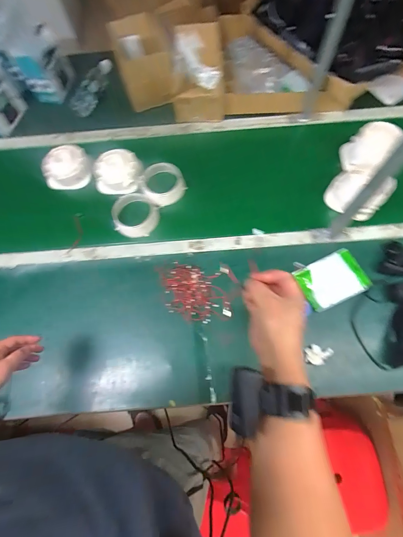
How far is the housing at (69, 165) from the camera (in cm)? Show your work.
Endpoints: (41, 167), (91, 167)
Real size: about 15.8 cm
Size in pixels = 91 - 41 = 50 px
Focal length: about 270 px
Depth = focal length * real size / size in pixels = 270 * 15.8 / 50 = 85.3 cm
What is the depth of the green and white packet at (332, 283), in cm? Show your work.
Endpoints: (304, 297), (363, 269)
Real size: about 17.7 cm
Size in pixels = sqrt((363 - 304)^2 + (297 - 269)^2) = 65 px
Depth = focal length * real size / size in pixels = 270 * 17.7 / 65 = 73.5 cm
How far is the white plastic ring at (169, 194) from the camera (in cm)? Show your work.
Endpoints: (140, 184), (186, 184)
Real size: about 13.9 cm
Size in pixels = 186 - 140 = 46 px
Depth = focal length * real size / size in pixels = 270 * 13.9 / 46 = 81.6 cm
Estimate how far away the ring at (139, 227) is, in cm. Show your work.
Endpoints: (111, 215), (159, 215)
Real size: about 14.0 cm
Size in pixels = 159 - 111 = 48 px
Depth = focal length * real size / size in pixels = 270 * 14.0 / 48 = 78.8 cm
